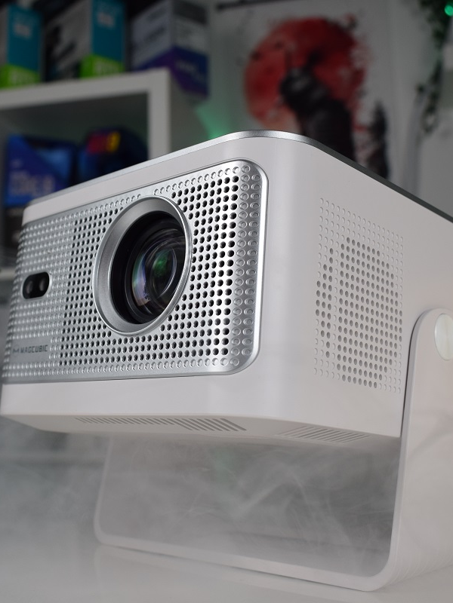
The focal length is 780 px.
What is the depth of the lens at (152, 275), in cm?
44.3
